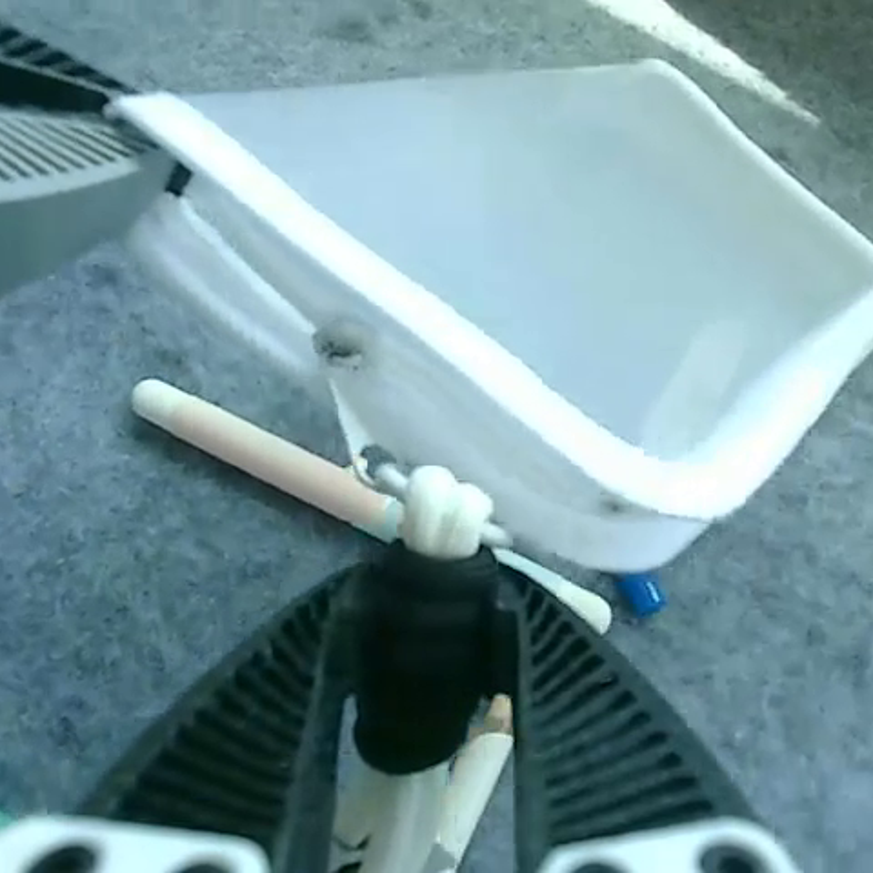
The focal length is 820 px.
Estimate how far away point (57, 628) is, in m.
0.196
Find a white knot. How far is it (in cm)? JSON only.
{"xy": [448, 510], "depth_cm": 12.0}
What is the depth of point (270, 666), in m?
0.100
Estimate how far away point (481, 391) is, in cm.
13.0
